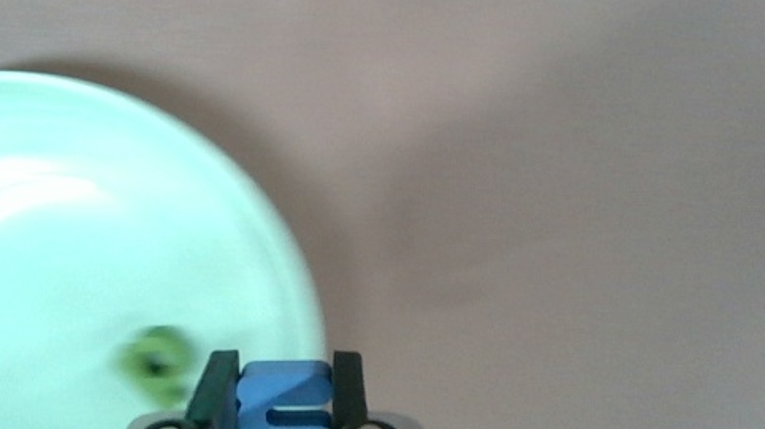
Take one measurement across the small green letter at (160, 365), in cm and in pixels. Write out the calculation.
True size ≈ 2.7 cm
Opposite edges: (137, 389), (187, 338)
Size in pixels = √((187 - 137)² + (389 - 338)²) = 71 px
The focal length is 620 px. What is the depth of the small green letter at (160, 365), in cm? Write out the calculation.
Depth = focal length × true size / size in pixels = 620 × 2.7 / 71 = 23.6 cm
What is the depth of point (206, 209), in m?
0.221
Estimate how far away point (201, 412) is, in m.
0.129
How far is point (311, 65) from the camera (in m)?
0.218
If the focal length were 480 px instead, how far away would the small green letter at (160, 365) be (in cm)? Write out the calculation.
Depth = focal length × true size / size in pixels = 480 × 2.7 / 71 = 18.3 cm
